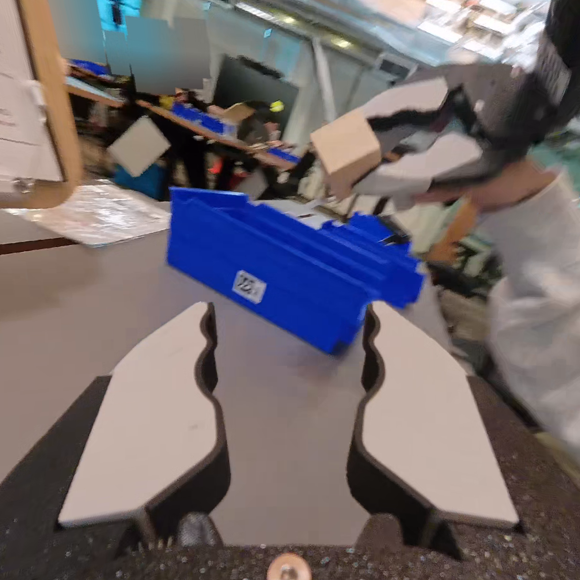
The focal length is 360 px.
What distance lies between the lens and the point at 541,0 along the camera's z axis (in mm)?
3154

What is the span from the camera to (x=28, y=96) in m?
0.31

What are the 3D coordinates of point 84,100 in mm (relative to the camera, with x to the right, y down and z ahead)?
(-1057, -940, 1983)

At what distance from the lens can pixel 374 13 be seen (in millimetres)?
5234

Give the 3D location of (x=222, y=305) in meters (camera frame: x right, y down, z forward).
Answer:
(-0.087, 0.026, 0.463)

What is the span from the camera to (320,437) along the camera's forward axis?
30.0 centimetres

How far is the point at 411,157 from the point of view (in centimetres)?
27.6

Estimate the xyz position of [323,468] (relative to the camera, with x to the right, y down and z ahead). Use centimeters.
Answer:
(2.7, 14.6, 26.8)

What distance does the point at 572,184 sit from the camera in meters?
5.18

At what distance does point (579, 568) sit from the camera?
0.157 feet

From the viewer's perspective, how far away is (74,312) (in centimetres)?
33.4

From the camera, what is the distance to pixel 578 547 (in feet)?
0.17

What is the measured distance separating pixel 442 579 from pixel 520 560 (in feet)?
0.05

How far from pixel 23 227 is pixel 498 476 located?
0.54 meters

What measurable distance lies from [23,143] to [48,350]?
16.3 centimetres
